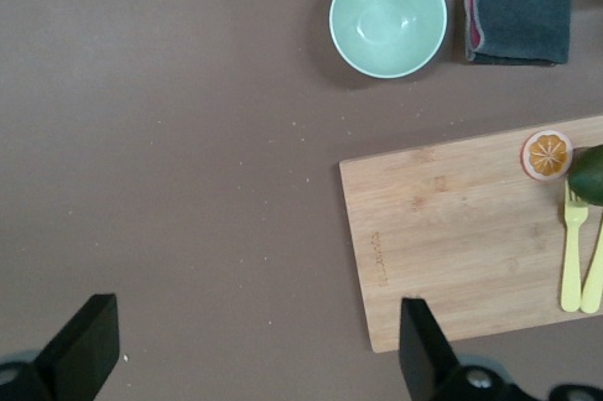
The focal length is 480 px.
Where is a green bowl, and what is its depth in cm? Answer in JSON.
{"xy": [389, 5], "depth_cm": 52.4}
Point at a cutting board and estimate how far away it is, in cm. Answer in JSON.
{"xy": [456, 230], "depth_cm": 55.3}
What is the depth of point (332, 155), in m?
0.56
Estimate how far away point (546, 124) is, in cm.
54.8
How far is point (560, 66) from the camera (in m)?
0.54
